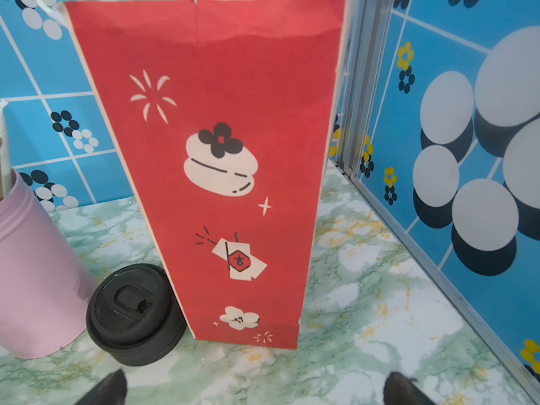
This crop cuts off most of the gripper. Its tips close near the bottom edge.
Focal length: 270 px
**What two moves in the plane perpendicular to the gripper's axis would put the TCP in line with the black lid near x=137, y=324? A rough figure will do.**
0.10 m to the left, then 0.09 m down

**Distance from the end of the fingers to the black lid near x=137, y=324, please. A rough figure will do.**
0.19 m

